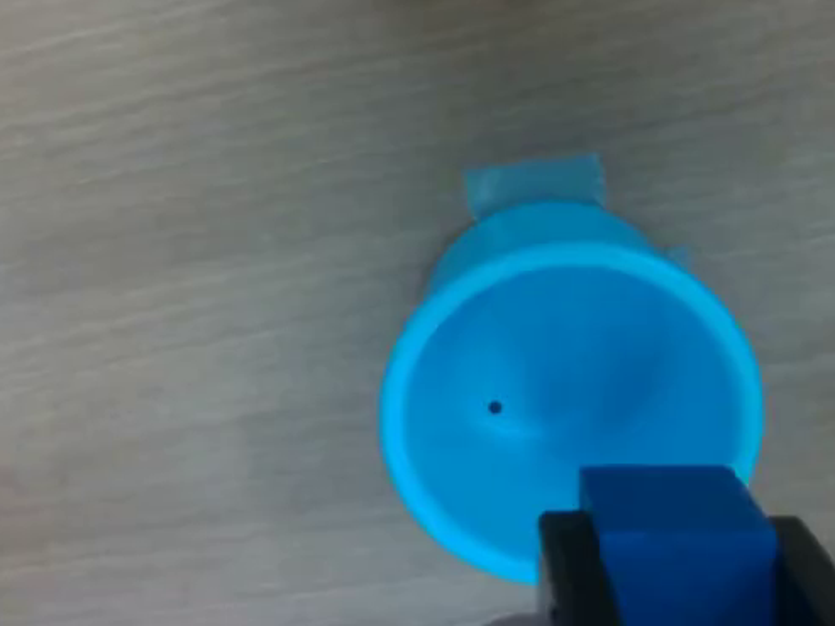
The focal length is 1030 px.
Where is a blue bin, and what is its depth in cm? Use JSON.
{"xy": [559, 351], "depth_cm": 33.8}
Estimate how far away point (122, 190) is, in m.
0.331
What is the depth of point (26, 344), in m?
0.346
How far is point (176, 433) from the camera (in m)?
0.354
